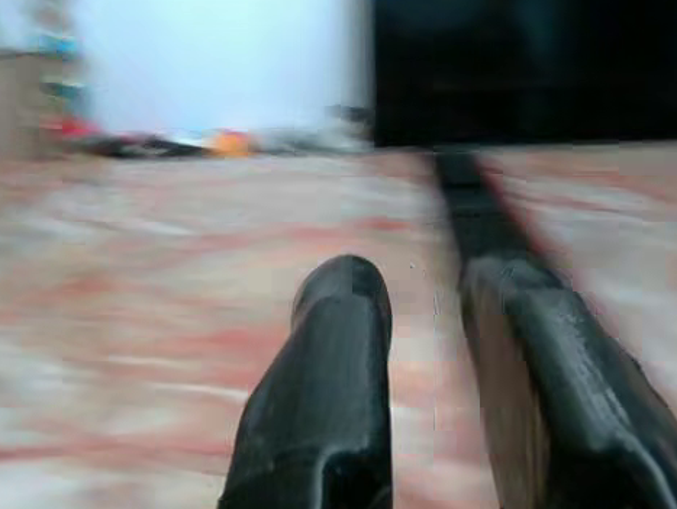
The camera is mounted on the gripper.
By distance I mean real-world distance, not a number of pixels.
Query: Please determine how far apart the point at (x=199, y=441) and the point at (x=86, y=434) are. Answer in a sentence.
Result: The actual distance between the point at (x=199, y=441) and the point at (x=86, y=434) is close to 2.5 inches.
Query: Work out how far the point at (x=173, y=445) is from the point at (x=339, y=179). Answer in a sentence.
Result: The Euclidean distance from the point at (x=173, y=445) to the point at (x=339, y=179) measures 24.8 inches.
Query: So how far away from us is the point at (x=199, y=441) in this picture? Tell me briefly.
Result: The depth of the point at (x=199, y=441) is 11.4 inches.
Query: what is distance of the point at (x=3, y=174) to the camera
Tell me briefly.
Result: The depth at the point at (x=3, y=174) is 39.0 inches.
Query: please estimate depth for the point at (x=86, y=434)
Tell me briefly.
Result: The depth at the point at (x=86, y=434) is 11.9 inches.
Query: Which is further off, the point at (x=339, y=179) or the point at (x=173, y=445)? Answer in a sentence.
Result: As for the point at (x=339, y=179) and the point at (x=173, y=445), the farther away is the point at (x=339, y=179).
Query: Estimate the extra distance from the camera to the point at (x=202, y=461) compared with the point at (x=519, y=271). Answer in a sentence.
Result: How much farther the point at (x=202, y=461) is than the point at (x=519, y=271) from the camera: 7.5 inches.
